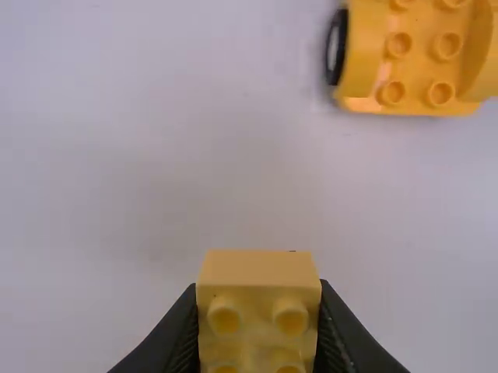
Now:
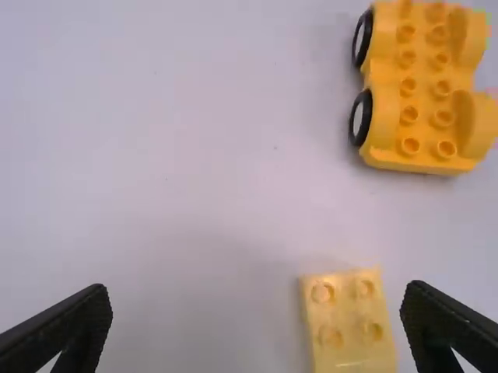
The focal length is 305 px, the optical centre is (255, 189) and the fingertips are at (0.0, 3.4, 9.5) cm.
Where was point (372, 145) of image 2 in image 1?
[345, 94]
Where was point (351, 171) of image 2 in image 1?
[324, 115]
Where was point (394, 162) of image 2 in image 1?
[372, 112]
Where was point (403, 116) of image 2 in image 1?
[390, 48]
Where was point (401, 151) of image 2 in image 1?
[382, 100]
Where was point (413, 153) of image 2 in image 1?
[395, 103]
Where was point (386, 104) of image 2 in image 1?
[363, 38]
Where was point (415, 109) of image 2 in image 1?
[408, 36]
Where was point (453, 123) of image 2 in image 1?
[458, 53]
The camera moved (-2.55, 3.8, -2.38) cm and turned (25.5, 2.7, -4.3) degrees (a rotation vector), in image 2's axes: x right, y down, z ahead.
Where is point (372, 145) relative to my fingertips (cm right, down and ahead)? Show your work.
Same point in image 1: (345, 94)
Lens distortion: small
Without the rotation = (345, 94) rotated by (-25.5, -2.7, 4.3) degrees = (328, 239)
Parallax in y = 239 - 145 = 94 px
Pixels from centre = 239 - 189 = 50 px
Depth = (focal length · move down - pixels from centre · move ahead) / parallax = (305 · 3.8 - 50 · (-2.38)) / 94 = (1159 - (-119)) / 94 = 1278 / 94 = 13.6 cm
Right of the camera = (x - centre x) · depth / focal length = (372 - 255) · 13.6 / 305 = 5.2 cm
Down from the camera = (y - centre y) · depth / focal length = (145 - 189) · 13.6 / 305 = -2.0 cm
From the fingertips = (right, down, depth) - fingertips = (5.2, -2.0, 13.6) - (0.0, 3.4, 9.5) = (5.2, -5.4, 4.1) cm
Is that point where the fingertips would close? no
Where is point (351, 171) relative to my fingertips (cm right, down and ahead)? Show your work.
Same point in image 1: (324, 115)
Lens distortion: small
Without the rotation = (324, 115) rotated by (-25.5, -2.7, 4.3) degrees = (309, 258)
Parallax in y = 258 - 171 = 87 px
Pixels from centre = 258 - 189 = 69 px
Depth = (focal length · move down - pixels from centre · move ahead) / parallax = (305 · 3.8 - 69 · (-2.38)) / 87 = (1159 - (-164.22)) / 87 = 1323.22 / 87 = 15.2 cm
Right of the camera = (x - centre x) · depth / focal length = (351 - 255) · 15.2 / 305 = 4.8 cm
Down from the camera = (y - centre y) · depth / focal length = (171 - 189) · 15.2 / 305 = -0.9 cm
From the fingertips = (right, down, depth) - fingertips = (4.8, -0.9, 15.2) - (0.0, 3.4, 9.5) = (4.8, -4.3, 5.7) cm
Is that point where the fingertips would close? no
